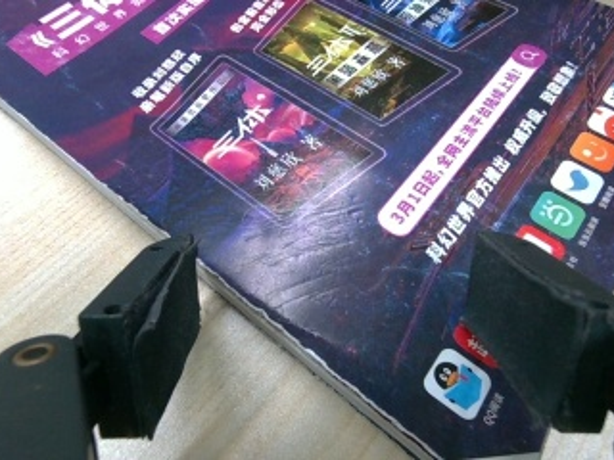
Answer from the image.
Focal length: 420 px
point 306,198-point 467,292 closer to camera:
Point 467,292
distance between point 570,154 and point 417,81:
5.4 cm
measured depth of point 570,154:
13.0 cm
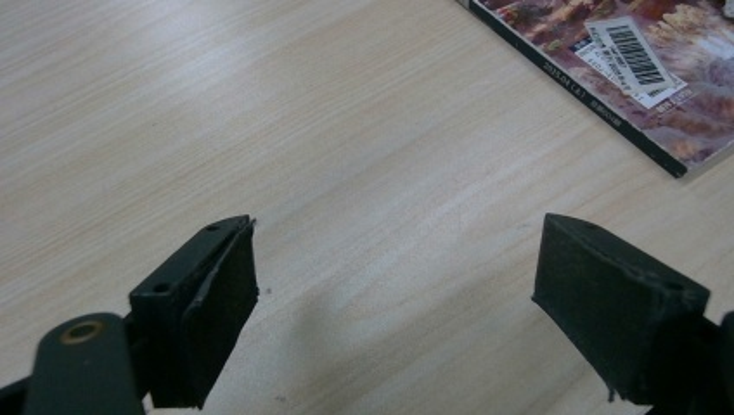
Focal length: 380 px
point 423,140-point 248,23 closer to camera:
Point 423,140
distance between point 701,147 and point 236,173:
16.5 cm
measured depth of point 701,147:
12.4 cm
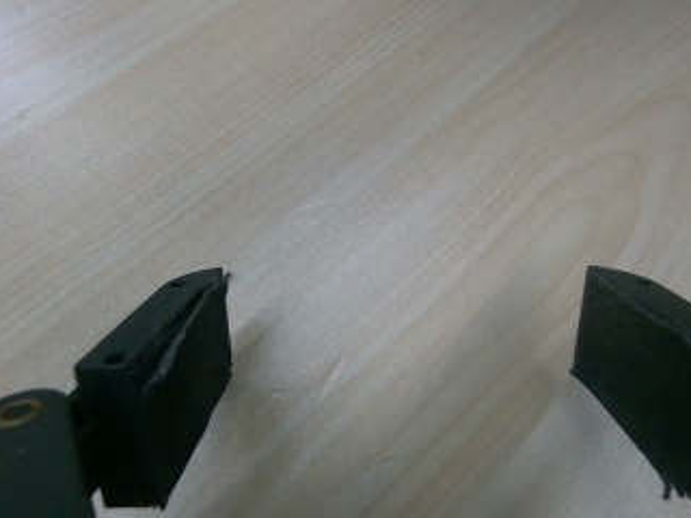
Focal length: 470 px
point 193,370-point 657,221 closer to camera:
Point 193,370
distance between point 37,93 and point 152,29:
3.9 cm
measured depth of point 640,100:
13.8 cm
